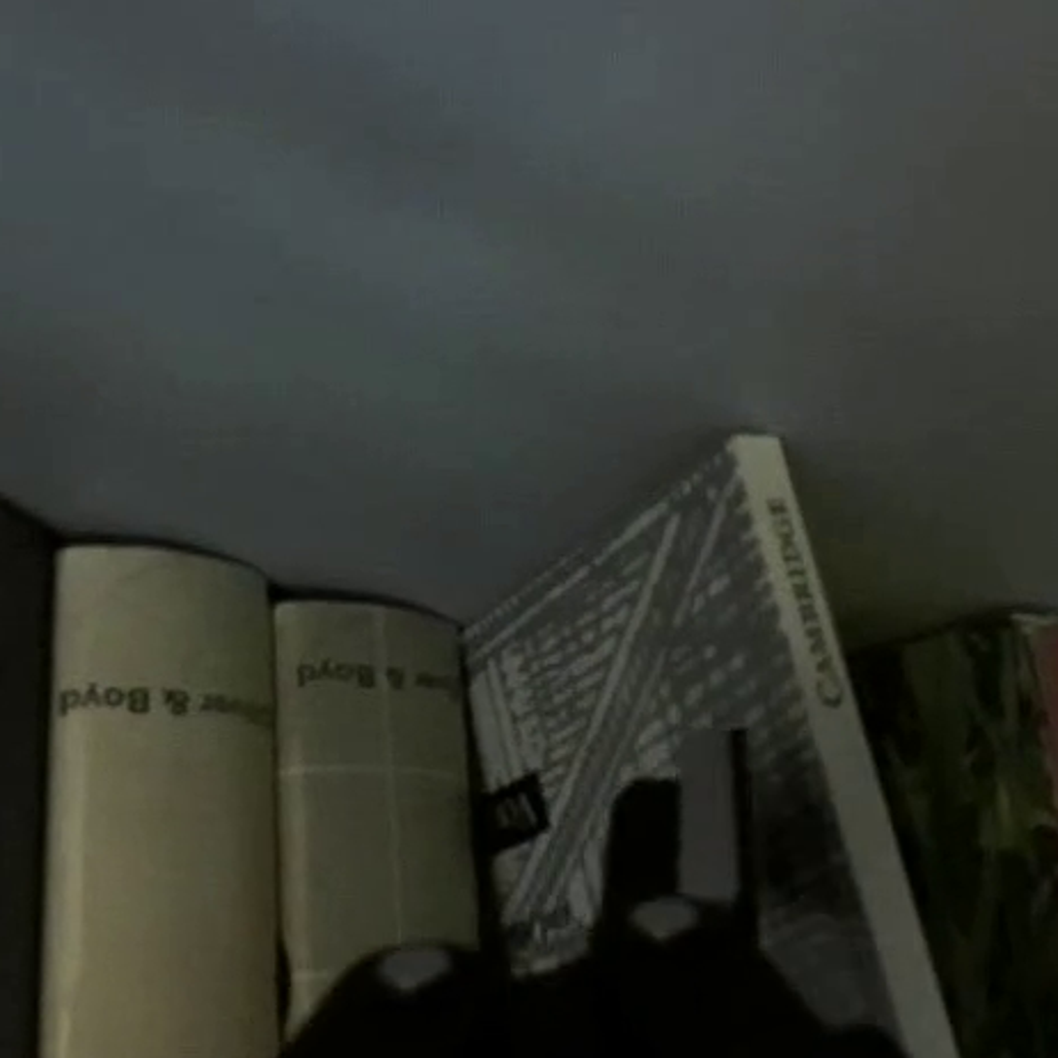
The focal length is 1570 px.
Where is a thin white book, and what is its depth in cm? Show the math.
Position in the image: (166, 933)
Opposite edges: (45, 946), (276, 955)
Span in pixels = √((276 − 45)² + (955 − 946)²) = 231 px
True span ≈ 2.5 cm
Distance from the camera = focal length × true span / span in pixels = 1570 × 2.5 / 231 = 17.0 cm
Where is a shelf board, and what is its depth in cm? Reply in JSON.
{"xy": [266, 184], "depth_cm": 12.7}
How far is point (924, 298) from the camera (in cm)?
14.4
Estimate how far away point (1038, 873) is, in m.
0.203
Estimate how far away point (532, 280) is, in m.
0.140
